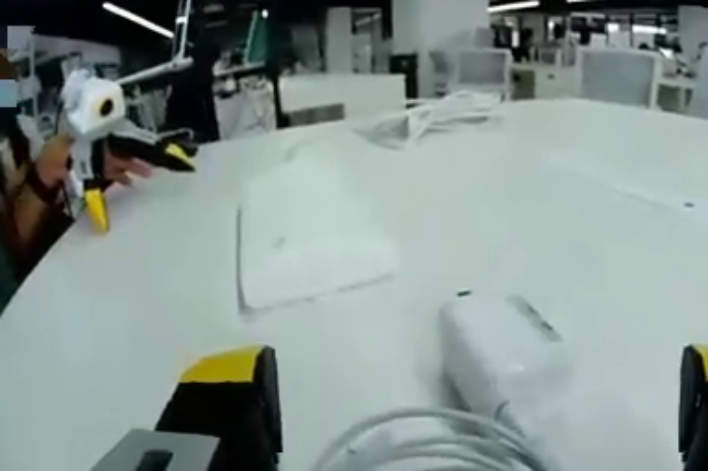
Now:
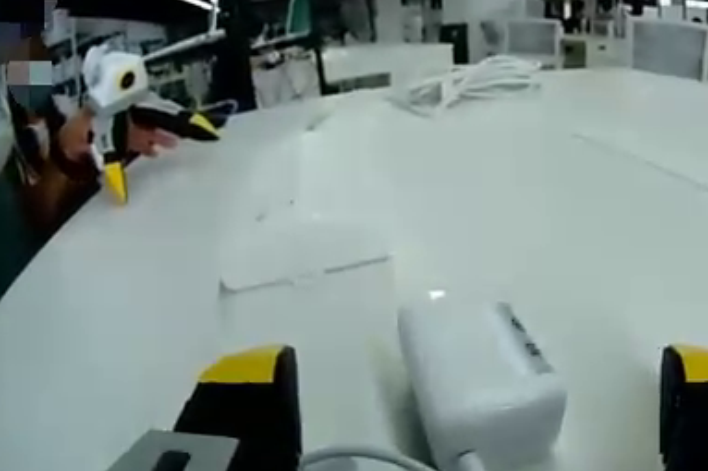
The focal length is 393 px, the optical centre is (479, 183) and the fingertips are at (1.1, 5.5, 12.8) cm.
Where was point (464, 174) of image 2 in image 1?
[445, 203]
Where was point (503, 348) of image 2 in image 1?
[521, 328]
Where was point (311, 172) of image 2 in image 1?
[296, 201]
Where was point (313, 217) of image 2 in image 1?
[307, 240]
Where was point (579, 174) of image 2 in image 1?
[549, 201]
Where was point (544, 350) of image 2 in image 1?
[554, 326]
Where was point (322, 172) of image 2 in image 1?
[308, 201]
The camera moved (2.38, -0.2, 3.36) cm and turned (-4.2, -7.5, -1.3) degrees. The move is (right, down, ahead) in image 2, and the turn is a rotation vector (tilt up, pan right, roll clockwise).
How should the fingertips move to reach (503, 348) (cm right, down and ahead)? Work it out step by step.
Same point in image 1: (521, 328)
Lens distortion: small
Corrected for the turn = (521, 328) rotated by (4.2, 7.5, 1.3) degrees = (569, 300)
Shift in x = 569 - 503 = 66 px
Pixels from centre = 569 - 479 = 90 px
Depth = (focal length × move right - pixels from centre × move ahead) / shift = (393 × 2.38 - 90 × 3.36) / 66 = (935.34 - 302.4) / 66 = 632.94 / 66 = 9.6 cm
Right of the camera ≈ 0.6 cm
Down from the camera ≈ 4.3 cm
From the fingertips = (right, down, depth) - fingertips = (0.6, 4.3, 9.6) - (1.1, 5.5, 12.8) = (-0.5, -1.2, -3.2) cm
Between the fingers? maybe
